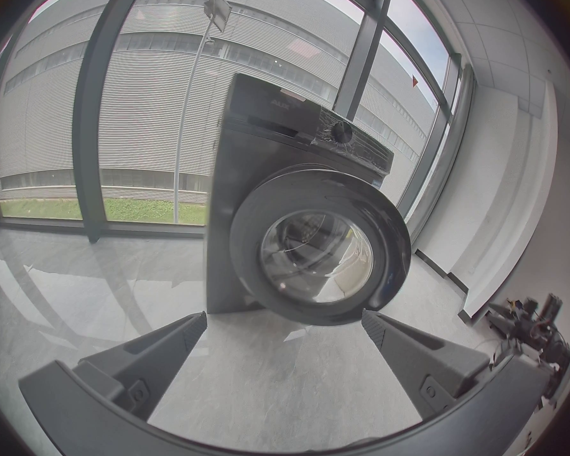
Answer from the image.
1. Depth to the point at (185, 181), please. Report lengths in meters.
0.89 m
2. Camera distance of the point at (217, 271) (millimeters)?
504 mm
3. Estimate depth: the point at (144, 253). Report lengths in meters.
0.77 m
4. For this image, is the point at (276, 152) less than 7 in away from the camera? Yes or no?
no
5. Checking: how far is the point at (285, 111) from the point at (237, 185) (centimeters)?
20 cm
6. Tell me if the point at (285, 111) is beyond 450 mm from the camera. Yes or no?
no
